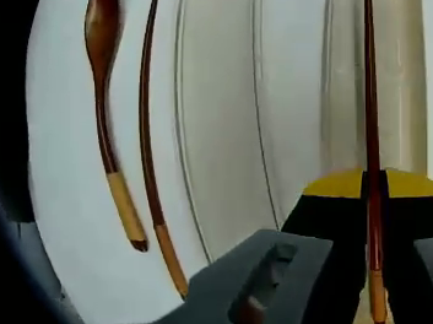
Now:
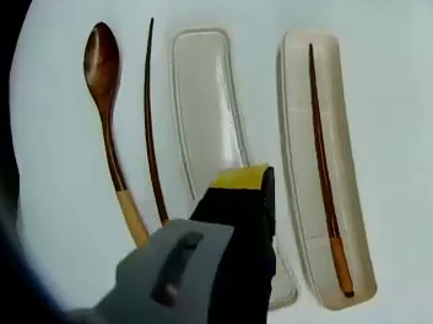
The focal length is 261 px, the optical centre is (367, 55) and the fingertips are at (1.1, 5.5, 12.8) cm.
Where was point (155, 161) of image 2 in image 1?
[149, 135]
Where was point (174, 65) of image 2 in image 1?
[182, 15]
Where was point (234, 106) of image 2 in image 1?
[254, 62]
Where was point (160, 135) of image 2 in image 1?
[155, 103]
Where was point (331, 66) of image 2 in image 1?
[409, 14]
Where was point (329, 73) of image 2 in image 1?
[405, 22]
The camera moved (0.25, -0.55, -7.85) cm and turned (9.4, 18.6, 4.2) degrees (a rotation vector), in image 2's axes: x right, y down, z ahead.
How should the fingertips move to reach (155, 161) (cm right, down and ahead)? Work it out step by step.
Same point in image 1: (149, 135)
Lens distortion: too large to triangulate
Depth ~ 13.2 cm
Right of the camera ~ -15.7 cm
Down from the camera ~ 7.9 cm
Offset = (right, down, depth) - fingertips = (-15.7, 7.9, 13.2) - (1.1, 5.5, 12.8) = (-16.8, 2.4, 0.4) cm
Between the fingers? no
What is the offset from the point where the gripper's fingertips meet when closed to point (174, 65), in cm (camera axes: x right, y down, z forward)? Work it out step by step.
Same point in image 1: (182, 15)
Lens distortion: significant, but it mostly cancels in the depth
With the camera's turn undone = (182, 15) rotated by (-9.4, -18.6, -4.2) degrees = (10, 74)
Shift in x = 10 - 174 = -164 px
Pixels from centre = 10 - 367 = -357 px
Depth = (focal length * move right - pixels from centre * move ahead) / shift = (261 * 0.25 - (-357) * (-7.85)) / (-164) = (65.25 - 2802.45) / (-164) = -2737.2 / (-164) = 16.7 cm
Right of the camera ~ -15.5 cm
Down from the camera ~ 0.8 cm
Offset = (right, down, depth) - fingertips = (-15.5, 0.8, 16.7) - (1.1, 5.5, 12.8) = (-16.6, -4.7, 3.9) cm
Between the fingers? no
